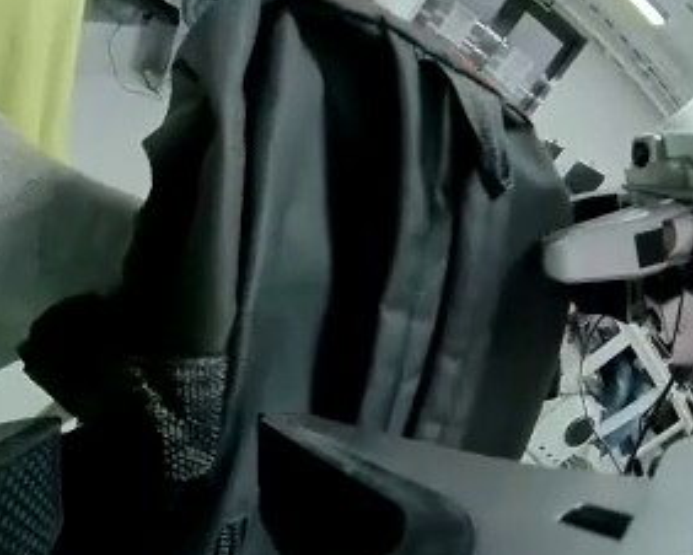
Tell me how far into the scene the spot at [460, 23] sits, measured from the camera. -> Looks like 13.6 feet.
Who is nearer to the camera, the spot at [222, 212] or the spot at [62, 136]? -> The spot at [222, 212] is in front.
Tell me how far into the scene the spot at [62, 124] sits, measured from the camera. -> About 1.3 feet from the camera.
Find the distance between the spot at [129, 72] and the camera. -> Maybe 5.6 feet.
